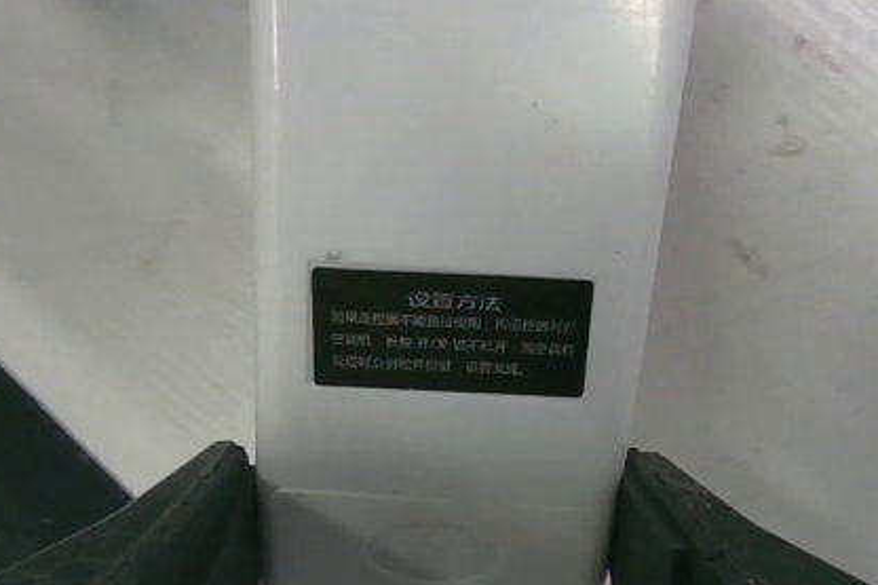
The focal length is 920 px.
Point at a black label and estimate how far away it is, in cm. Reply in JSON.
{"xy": [412, 330], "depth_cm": 12.2}
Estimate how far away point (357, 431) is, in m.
0.13
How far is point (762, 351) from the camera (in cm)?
19.0
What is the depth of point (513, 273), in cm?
11.8
